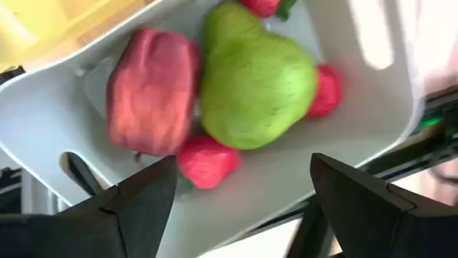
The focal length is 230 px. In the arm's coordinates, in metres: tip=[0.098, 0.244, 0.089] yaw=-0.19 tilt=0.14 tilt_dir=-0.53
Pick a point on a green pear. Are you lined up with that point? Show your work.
Green pear: at (255, 79)
Going straight down, the gripper lands at: (237, 135)
Gap right in the picture ≈ 0.009 m
Gap up in the picture ≈ 0.034 m
Picture right, in the arm's axes = (cos(yaw), sin(yaw)) = (cos(-0.19), sin(-0.19)) = (0.982, -0.189)
Picture up, in the arm's axes = (-sin(yaw), cos(yaw)) = (0.189, 0.982)
Move = gap right * picture right + gap up * picture up = 0.009 * (0.982, -0.189) + 0.034 * (0.189, 0.982) = (0.015, 0.032) m
New position = tip + move = (0.098, 0.244) + (0.015, 0.032) = (0.113, 0.276) m
Distance to move = sqrt(0.015^2 + 0.032^2) = 0.035 m
Lined up (within 0.02 m)? 0.035 >= 0.02, so no
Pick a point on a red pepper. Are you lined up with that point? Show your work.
Red pepper: at (149, 93)
Going straight down, the gripper lands at: (237, 135)
Gap right in the picture ≈ -0.049 m
Gap up in the picture ≈ 0.026 m
Picture right, in the arm's axes = (cos(yaw), sin(yaw)) = (cos(-0.19), sin(-0.19)) = (0.982, -0.189)
Picture up, in the arm's axes = (-sin(yaw), cos(yaw)) = (0.189, 0.982)
Move = gap right * picture right + gap up * picture up = -0.049 * (0.982, -0.189) + 0.026 * (0.189, 0.982) = (-0.043, 0.035) m
New position = tip + move = (0.098, 0.244) + (-0.043, 0.035) = (0.055, 0.279) m
Distance to move = sqrt((-0.043)^2 + 0.035^2) = 0.055 m
Lined up (within 0.02 m)? 0.055 >= 0.02, so no
